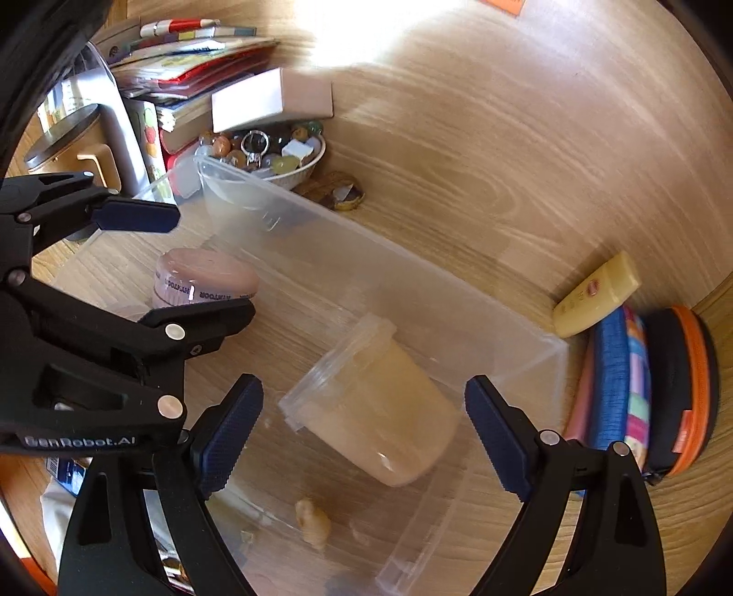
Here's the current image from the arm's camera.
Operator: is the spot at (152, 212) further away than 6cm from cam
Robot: yes
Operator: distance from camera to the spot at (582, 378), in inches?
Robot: The distance between the lens and the spot at (582, 378) is 7.9in.
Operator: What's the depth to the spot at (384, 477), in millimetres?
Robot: The range from the camera to the spot at (384, 477) is 105mm.
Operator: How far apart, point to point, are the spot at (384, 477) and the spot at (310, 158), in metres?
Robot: A string stretched from the spot at (384, 477) to the spot at (310, 158) would measure 0.211m.
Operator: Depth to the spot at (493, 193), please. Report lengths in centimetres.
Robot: Relative to the camera, the spot at (493, 193) sits at a depth of 20.7cm.
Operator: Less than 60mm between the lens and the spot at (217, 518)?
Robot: no
